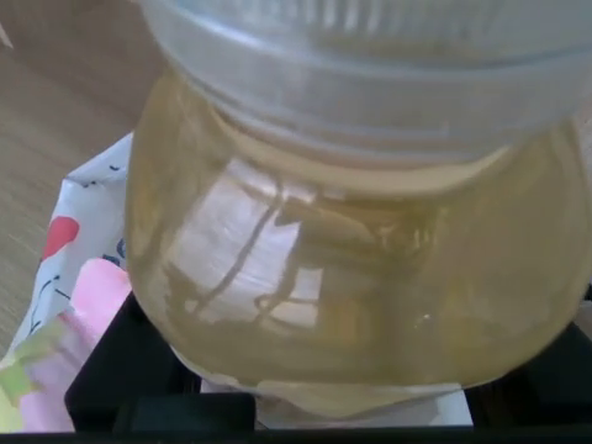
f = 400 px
Q: Depth to the spot at (21, 127), please.
Options: 7.6 in | 14.3 in | 2.1 in | 4.0 in
A: 14.3 in
Q: How much distance separates the camera from the spot at (152, 61)?
Options: 17.8 in | 8.2 in
A: 17.8 in
Q: What is the depth value of the spot at (110, 48)?
Options: 17.9 in | 3.7 in | 6.2 in | 10.5 in
A: 17.9 in
Q: in the picture how much farther away the spot at (19, 74) is than the spot at (4, 312)
Options: 3.0 in | 5.7 in
A: 5.7 in
Q: the spot at (83, 141) further than 7 in from cam
Options: Yes | No
A: Yes
Q: What distance separates the spot at (99, 106) from the spot at (4, 312)?
Options: 23.5 in | 14.3 in | 8.7 in | 5.3 in
A: 8.7 in
Q: What's the camera's distance to the spot at (99, 106)?
Options: 4.5 in | 28.7 in | 15.5 in | 8.3 in
A: 15.5 in
